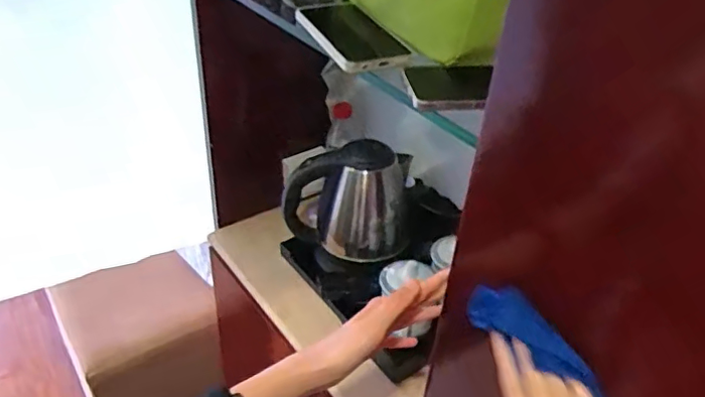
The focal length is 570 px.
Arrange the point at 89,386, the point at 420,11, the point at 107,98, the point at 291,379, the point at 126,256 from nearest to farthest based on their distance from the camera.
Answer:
the point at 291,379
the point at 420,11
the point at 107,98
the point at 126,256
the point at 89,386

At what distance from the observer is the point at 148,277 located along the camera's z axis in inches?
60.72

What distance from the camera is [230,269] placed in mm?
1050

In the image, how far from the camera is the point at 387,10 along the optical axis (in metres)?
0.658

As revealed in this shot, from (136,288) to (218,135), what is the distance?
0.672 m

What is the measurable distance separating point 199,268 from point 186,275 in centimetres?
3.9

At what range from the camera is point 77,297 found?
1479 mm

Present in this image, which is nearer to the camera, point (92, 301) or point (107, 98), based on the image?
point (107, 98)

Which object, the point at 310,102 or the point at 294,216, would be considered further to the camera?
the point at 310,102

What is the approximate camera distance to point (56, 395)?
1868 millimetres

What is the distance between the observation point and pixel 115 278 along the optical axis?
1.516m

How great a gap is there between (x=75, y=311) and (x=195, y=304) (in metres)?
0.297

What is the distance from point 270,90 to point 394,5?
44.1 cm

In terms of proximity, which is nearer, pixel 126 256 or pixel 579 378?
pixel 579 378

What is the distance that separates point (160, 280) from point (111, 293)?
0.126m

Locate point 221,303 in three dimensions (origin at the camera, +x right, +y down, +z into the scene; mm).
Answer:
(-254, 204, 1110)

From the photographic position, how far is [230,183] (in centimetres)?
112.4

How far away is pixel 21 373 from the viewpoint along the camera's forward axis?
6.086 feet

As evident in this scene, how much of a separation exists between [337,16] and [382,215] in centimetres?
34.0

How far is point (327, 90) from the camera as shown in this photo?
104.9 centimetres

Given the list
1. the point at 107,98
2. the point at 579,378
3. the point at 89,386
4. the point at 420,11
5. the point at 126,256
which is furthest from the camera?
the point at 89,386

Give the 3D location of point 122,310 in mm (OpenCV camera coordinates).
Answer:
(-602, 294, 1501)

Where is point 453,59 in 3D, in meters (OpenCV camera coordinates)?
(0.102, -0.139, 0.577)
